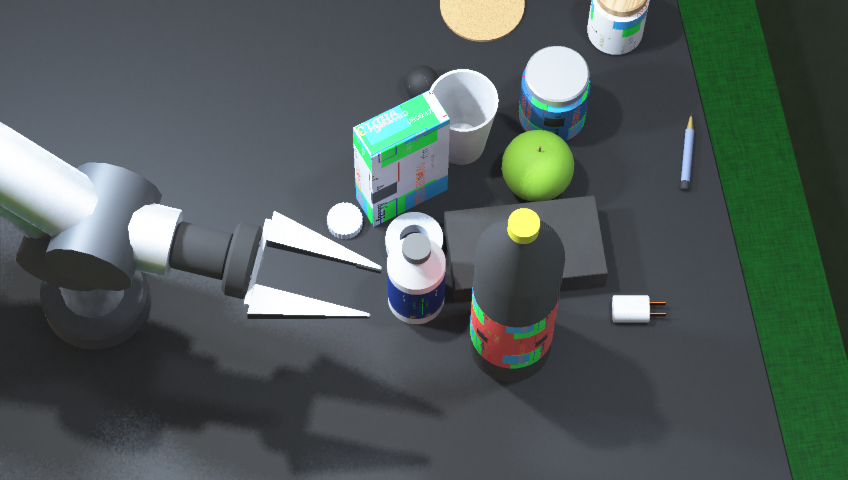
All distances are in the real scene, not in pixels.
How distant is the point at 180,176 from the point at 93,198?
1.122 ft

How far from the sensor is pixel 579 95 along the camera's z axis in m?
2.35

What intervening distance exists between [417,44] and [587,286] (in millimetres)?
354

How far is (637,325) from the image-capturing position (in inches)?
92.57

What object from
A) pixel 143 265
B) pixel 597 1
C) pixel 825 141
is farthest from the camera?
pixel 825 141

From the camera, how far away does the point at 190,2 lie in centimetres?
251.1

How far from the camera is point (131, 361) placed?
233.0 centimetres

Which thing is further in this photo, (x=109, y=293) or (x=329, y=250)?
(x=109, y=293)

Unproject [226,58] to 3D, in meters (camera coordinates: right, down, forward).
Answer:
(-0.224, -0.206, 2.481)

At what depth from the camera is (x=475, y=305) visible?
7.235 ft

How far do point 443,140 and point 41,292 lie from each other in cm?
45.8

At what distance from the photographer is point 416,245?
2237 mm

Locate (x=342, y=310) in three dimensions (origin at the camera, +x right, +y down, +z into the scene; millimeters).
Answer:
(-79, 68, 2108)

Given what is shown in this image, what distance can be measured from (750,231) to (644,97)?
2.482 feet

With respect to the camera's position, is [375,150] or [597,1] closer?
[375,150]

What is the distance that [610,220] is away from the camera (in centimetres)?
240.2

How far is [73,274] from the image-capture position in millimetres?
2123
